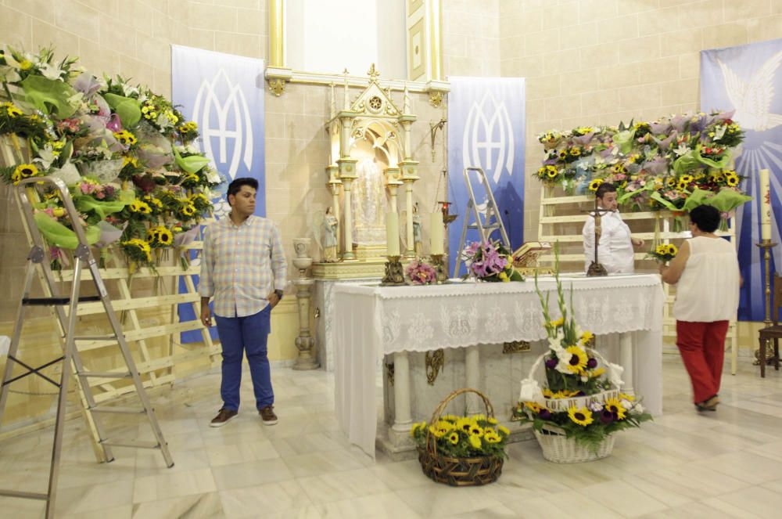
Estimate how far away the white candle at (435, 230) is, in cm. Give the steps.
Opposite edges: (437, 211), (436, 256)
Actual size: about 29.4 cm
Size in pixels = sqrt((437 - 436)^2 + (256 - 211)^2) = 45 px
Focal length: about 620 px
Distance = focal length * actual size / size in pixels = 620 * 29.4 / 45 = 405.1 cm
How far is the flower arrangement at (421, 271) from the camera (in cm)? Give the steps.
Opposite edges: (405, 271), (436, 271)
Actual size: about 19.4 cm
Size in pixels = 436 - 405 = 31 px
Distance = focal length * actual size / size in pixels = 620 * 19.4 / 31 = 388.0 cm
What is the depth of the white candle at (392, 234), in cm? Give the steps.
Opposite edges: (392, 212), (393, 257)
Actual size: about 28.9 cm
Size in pixels = sqrt((393 - 392)^2 + (257 - 212)^2) = 45 px
Distance = focal length * actual size / size in pixels = 620 * 28.9 / 45 = 398.2 cm
